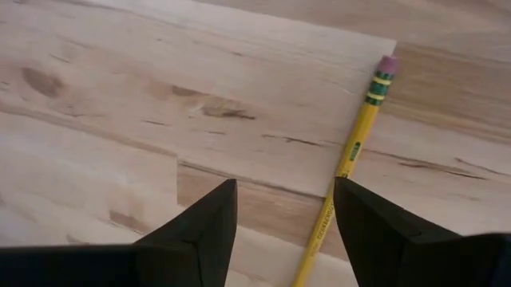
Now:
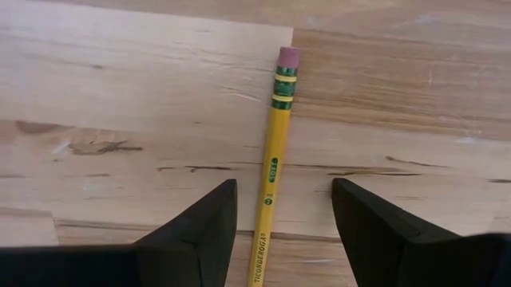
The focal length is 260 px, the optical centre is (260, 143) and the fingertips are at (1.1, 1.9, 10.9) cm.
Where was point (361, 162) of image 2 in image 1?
[430, 158]
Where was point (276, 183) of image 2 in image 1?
[354, 162]
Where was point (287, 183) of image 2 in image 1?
[361, 164]
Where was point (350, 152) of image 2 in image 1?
[423, 149]
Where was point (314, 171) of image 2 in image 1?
[387, 159]
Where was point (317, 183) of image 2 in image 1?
[387, 169]
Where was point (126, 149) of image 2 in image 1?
[242, 117]
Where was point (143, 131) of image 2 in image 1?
[258, 105]
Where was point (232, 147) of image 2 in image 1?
[324, 128]
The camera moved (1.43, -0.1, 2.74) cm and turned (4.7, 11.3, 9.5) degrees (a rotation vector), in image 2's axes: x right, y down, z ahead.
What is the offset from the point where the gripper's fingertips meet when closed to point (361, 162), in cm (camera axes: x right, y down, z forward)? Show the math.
Same point in image 1: (430, 158)
Lens distortion: small
Corrected for the turn = (430, 158) rotated by (-4.7, -11.3, -9.5) degrees = (367, 155)
Parallax in y = 155 - 162 = -7 px, too small to triangulate
Depth ≈ 9.3 cm
Right of the camera = (x - centre x) * depth / focal length = (361 - 260) * 9.3 / 260 = 3.6 cm
Down from the camera = (y - centre y) * depth / focal length = (162 - 143) * 9.3 / 260 = 0.7 cm
From the fingertips = (right, down, depth) - fingertips = (3.6, 0.7, 9.3) - (1.1, 1.9, 10.9) = (2.5, -1.2, -1.6) cm
If I closed now, would that point be between the fingertips? maybe
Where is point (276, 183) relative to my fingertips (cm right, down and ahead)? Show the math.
Same point in image 1: (354, 162)
Lens distortion: small
Corrected for the turn = (354, 162) rotated by (-4.7, -11.3, -9.5) degrees = (303, 171)
Parallax in x = 303 - 276 = 27 px
Pixels from centre = 303 - 260 = 43 px
Depth = (focal length * move right - pixels from centre * move ahead) / parallax = (260 * 1.43 - 43 * 2.74) / 27 = (371.8 - 117.82) / 27 = 253.98 / 27 = 9.4 cm
Right of the camera = (x - centre x) * depth / focal length = (276 - 260) * 9.4 / 260 = 0.6 cm
Down from the camera = (y - centre y) * depth / focal length = (183 - 143) * 9.4 / 260 = 1.4 cm
From the fingertips = (right, down, depth) - fingertips = (0.6, 1.4, 9.4) - (1.1, 1.9, 10.9) = (-0.5, -0.5, -1.5) cm
If I closed now, would that point be between the fingertips? yes
